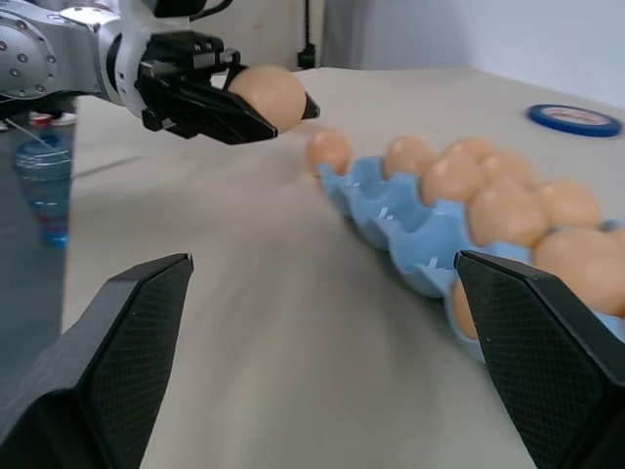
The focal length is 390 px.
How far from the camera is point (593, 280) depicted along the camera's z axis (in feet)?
0.609

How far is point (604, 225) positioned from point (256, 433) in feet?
0.787

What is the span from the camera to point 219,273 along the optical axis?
239 millimetres

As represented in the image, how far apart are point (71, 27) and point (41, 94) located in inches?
2.07

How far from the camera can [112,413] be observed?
0.198ft

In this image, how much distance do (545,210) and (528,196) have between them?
0.057ft

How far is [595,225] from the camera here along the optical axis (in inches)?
9.34

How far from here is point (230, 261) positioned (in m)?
0.249

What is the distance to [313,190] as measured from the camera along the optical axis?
0.335m

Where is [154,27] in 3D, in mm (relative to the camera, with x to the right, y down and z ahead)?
(-98, -132, 246)

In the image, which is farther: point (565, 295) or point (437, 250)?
point (437, 250)

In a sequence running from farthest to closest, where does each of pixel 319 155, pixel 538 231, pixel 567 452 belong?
1. pixel 319 155
2. pixel 538 231
3. pixel 567 452

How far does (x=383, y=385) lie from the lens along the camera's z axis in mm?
173

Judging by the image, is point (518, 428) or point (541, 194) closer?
point (518, 428)

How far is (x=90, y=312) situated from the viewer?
0.219ft

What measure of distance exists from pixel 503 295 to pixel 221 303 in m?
0.163

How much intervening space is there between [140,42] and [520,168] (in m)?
0.274

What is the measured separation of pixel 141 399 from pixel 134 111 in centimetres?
23.6

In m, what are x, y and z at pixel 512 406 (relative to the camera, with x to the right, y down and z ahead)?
(0.042, 0.035, 0.077)

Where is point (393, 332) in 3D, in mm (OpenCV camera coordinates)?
(45, 52, 199)

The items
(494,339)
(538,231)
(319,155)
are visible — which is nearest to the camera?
(494,339)

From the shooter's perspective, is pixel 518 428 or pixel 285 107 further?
pixel 285 107

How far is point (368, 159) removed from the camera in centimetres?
30.2
